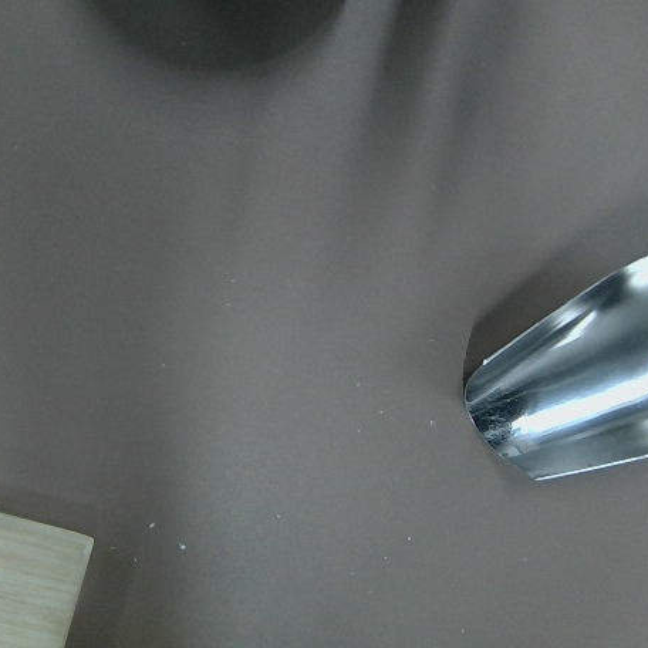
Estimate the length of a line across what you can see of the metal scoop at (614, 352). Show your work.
Physical size ≈ 9.1 cm
Edges: (598, 281), (639, 459)
Size in pixels = √((639 − 598)² + (459 − 281)²) = 183 px
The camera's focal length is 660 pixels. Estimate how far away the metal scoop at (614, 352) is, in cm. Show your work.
Distance = focal length × physical size ÷ size in pixels = 660 × 9.1 ÷ 183 = 32.8 cm
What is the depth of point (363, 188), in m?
0.33
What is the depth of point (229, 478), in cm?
33.7
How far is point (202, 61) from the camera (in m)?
0.31
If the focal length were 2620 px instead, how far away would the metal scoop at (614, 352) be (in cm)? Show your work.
Distance = focal length × physical size ÷ size in pixels = 2620 × 9.1 ÷ 183 = 130.3 cm
